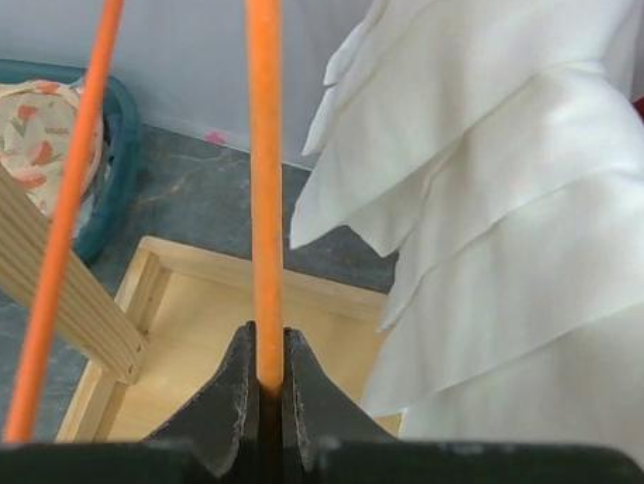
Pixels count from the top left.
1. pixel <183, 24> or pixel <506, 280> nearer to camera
pixel <506, 280>
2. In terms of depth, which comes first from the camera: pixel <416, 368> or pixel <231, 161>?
pixel <416, 368>
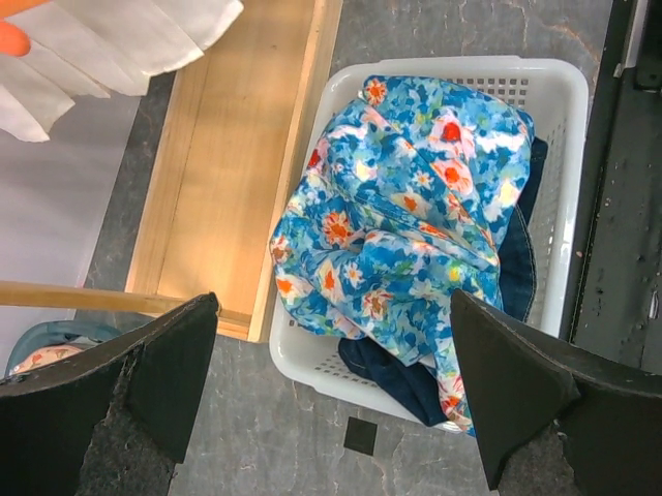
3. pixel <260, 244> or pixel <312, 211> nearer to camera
pixel <312, 211>
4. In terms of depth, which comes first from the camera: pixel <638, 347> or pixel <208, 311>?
pixel <208, 311>
